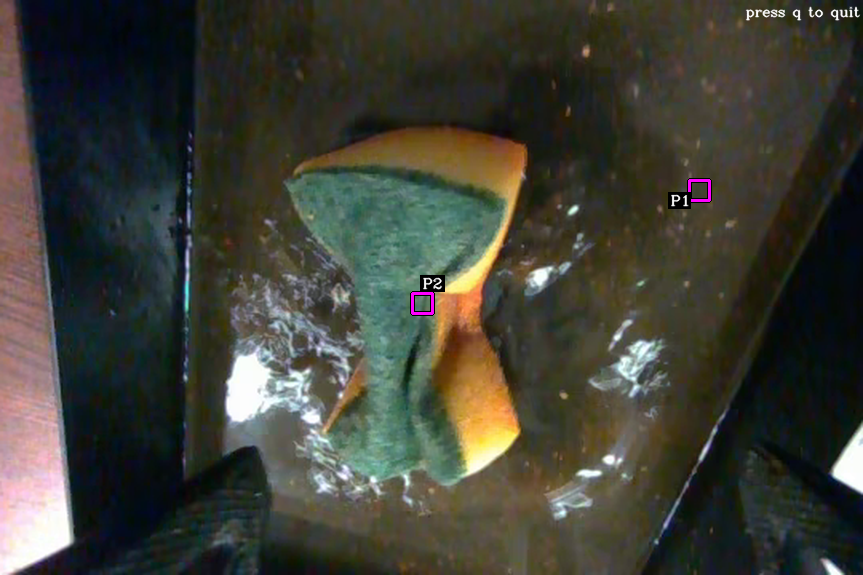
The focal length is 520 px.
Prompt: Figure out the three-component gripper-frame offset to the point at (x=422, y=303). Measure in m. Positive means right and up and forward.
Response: -0.020, +0.014, +0.040

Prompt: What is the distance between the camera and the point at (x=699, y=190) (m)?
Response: 0.138

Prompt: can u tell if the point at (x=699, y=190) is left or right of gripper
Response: right

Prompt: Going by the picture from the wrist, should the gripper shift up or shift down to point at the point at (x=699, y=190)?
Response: up

